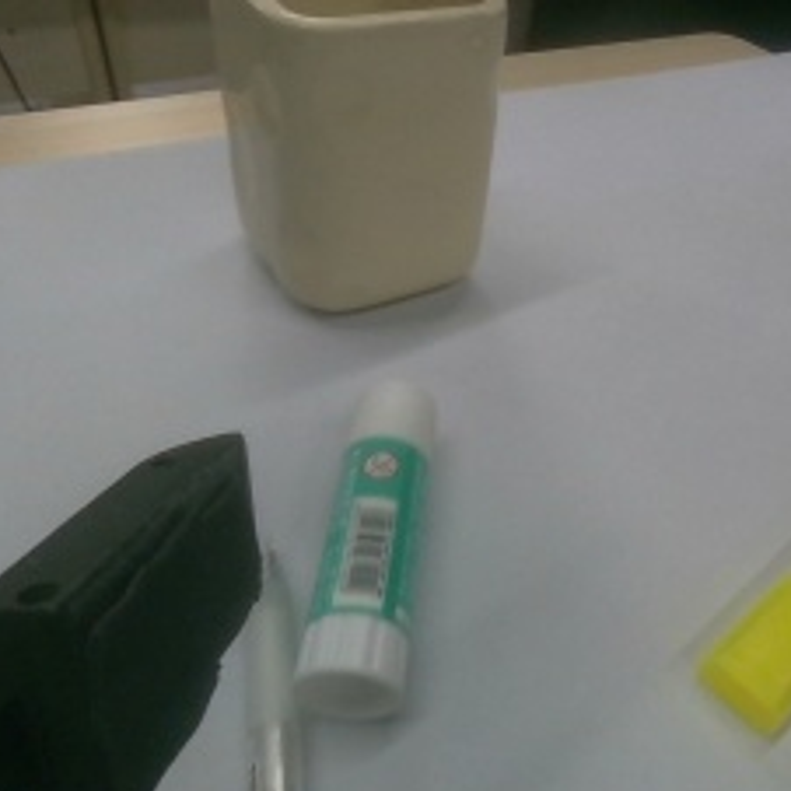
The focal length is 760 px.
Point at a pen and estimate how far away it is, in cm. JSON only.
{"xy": [274, 736], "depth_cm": 17.8}
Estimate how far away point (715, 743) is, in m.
0.192
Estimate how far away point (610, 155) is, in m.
0.421
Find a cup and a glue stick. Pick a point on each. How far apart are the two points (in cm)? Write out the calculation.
Cup: at (358, 78), depth ~ 22.7 cm
Glue stick: at (358, 638), depth ~ 17.4 cm
Offset in the image plane ~ 15.3 cm
Depth offset = 22.7 - 17.4 = 5.3 cm
Straight-line distance = sqrt(offset in the image plane**2 + depth offset**2) = sqrt(15.3**2 + 5.3**2) = 16.2 cm
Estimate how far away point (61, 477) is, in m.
0.222
